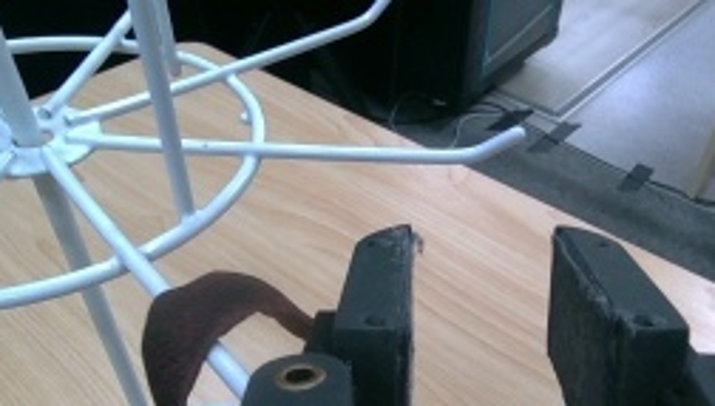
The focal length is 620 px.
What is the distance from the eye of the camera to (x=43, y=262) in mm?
409

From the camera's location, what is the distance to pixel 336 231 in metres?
0.420

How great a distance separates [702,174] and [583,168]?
29.6 cm

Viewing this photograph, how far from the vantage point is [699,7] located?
7.993 ft

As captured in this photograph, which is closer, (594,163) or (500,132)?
(594,163)

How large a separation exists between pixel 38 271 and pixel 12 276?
0.014 metres

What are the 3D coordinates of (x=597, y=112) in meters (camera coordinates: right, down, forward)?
(0.728, -0.276, 1.814)

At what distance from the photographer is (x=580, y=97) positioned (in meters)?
1.875

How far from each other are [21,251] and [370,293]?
0.398m

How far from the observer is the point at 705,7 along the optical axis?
243.6 centimetres

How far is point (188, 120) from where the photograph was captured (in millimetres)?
531

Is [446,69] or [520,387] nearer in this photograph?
[520,387]

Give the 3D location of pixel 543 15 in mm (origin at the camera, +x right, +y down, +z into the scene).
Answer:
(591, -591, 1932)

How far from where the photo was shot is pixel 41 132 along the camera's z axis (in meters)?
0.146

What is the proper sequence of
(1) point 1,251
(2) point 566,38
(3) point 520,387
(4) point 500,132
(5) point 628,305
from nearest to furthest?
(5) point 628,305, (3) point 520,387, (1) point 1,251, (4) point 500,132, (2) point 566,38

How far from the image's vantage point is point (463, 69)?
1.606 m

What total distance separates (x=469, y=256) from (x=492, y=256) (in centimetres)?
1.5

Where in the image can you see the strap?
[191,322]
